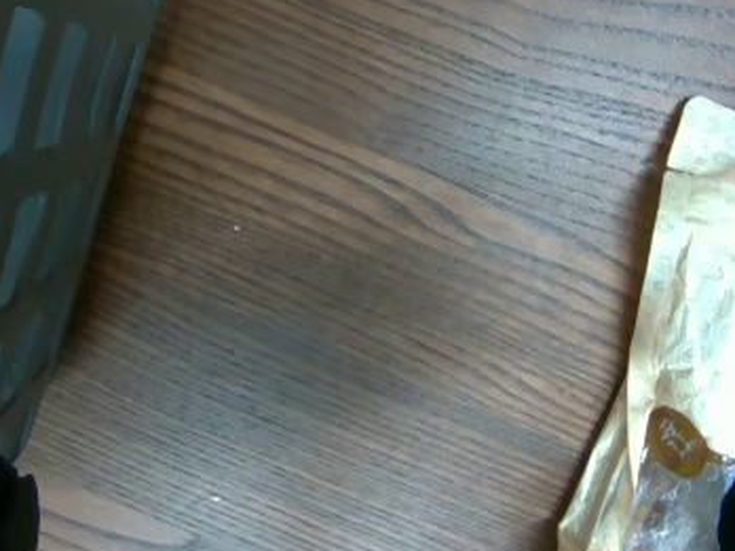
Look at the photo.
Question: Could you estimate how far point (649, 104) is from the camera in mm? A rough figure will do. Tell me briefly.
Answer: It's roughly 226 mm from the lens.

Question: Distance between point (58, 444) and point (649, 140) please
(in mm) A rough figure will do. Tell me briefly.
Answer: That's roughly 241 mm.

Question: Depth check: which is nearer the camera, point (482, 522) or point (227, 47)? Tell me briefly.
Answer: Point (227, 47) is nearer.

Question: Kindly provide the distance between point (482, 522) and point (649, 104). (in mm) A rough figure will do. Tell me briefly.
Answer: 162 mm

